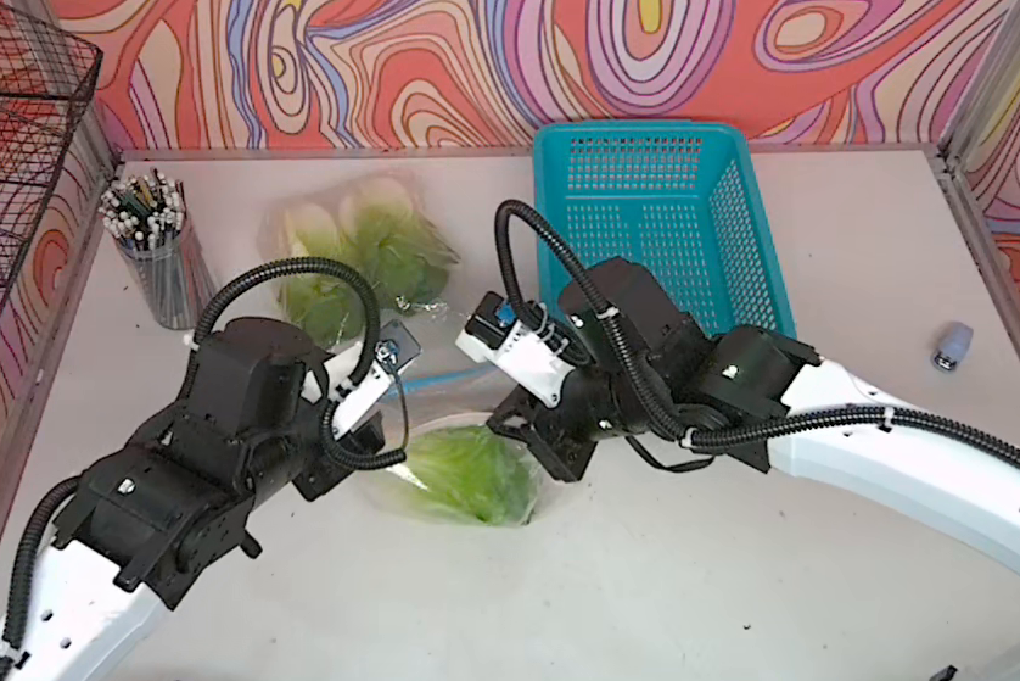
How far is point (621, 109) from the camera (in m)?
1.22
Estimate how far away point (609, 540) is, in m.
0.89
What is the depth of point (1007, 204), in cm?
116.8
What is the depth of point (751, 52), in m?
1.16
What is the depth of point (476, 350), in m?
0.68
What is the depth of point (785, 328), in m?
0.93
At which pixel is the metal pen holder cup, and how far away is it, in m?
(144, 210), 0.955 m
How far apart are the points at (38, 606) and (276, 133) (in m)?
0.85
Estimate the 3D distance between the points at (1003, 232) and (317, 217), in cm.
88.8
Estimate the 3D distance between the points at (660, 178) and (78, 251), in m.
0.77
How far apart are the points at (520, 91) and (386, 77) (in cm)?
17.9
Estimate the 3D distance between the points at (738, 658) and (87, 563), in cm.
61.1
